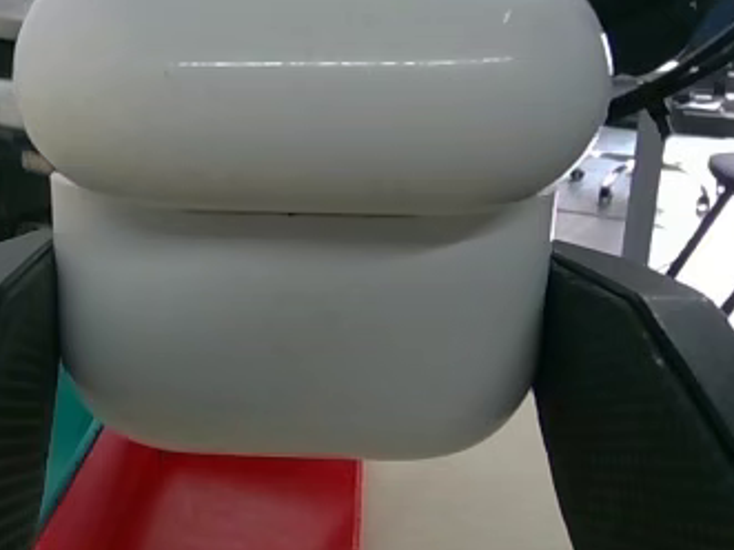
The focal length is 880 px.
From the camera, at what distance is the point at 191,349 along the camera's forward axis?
0.284 ft

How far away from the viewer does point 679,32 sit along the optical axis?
34.8 cm

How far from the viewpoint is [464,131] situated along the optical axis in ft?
0.25

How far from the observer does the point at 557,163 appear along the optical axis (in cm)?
8.1

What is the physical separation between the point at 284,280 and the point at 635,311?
3.2cm

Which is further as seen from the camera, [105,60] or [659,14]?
[659,14]

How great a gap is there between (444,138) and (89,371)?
43 mm

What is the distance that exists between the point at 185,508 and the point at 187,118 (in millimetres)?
258

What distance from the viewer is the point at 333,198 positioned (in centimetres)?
8.0

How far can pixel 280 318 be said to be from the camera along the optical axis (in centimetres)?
8.6

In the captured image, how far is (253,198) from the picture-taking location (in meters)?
0.08

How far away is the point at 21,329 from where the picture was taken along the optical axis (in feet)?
0.25

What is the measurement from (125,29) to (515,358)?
4.9cm

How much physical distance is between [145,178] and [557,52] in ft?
0.13

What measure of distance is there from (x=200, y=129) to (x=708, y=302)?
4.7 centimetres

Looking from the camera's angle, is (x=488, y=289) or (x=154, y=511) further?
(x=154, y=511)

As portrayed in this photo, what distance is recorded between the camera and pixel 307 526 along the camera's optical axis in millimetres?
304

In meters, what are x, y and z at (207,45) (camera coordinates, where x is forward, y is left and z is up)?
(0.075, 0.014, 0.020)

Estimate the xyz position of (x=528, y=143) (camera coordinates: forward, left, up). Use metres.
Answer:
(0.078, -0.014, 0.012)

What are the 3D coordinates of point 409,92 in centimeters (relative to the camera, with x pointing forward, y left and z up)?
(7.6, -0.4, 1.6)
